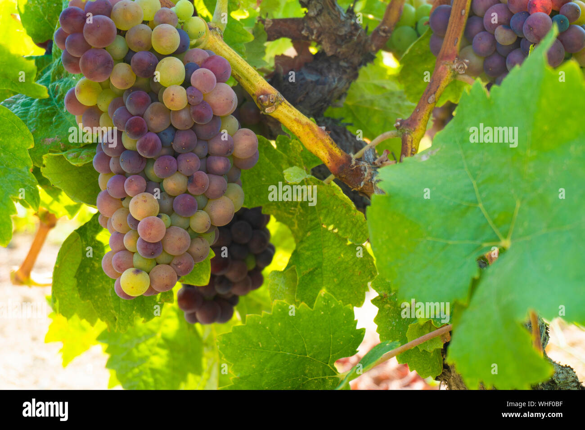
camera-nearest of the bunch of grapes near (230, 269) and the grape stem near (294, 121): the grape stem
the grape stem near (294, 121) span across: 0.4 inches
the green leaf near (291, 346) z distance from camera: 15.5 inches
